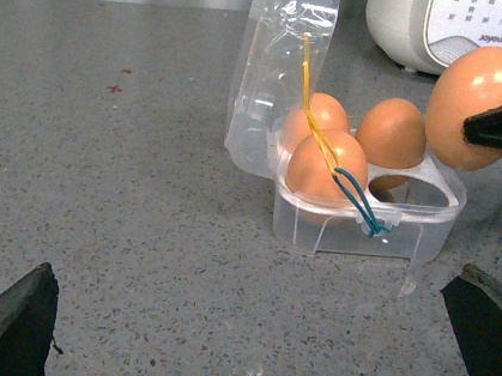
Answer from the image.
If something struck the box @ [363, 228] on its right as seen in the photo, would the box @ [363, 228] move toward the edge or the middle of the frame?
The middle
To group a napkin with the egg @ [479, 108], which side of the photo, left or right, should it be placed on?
Right
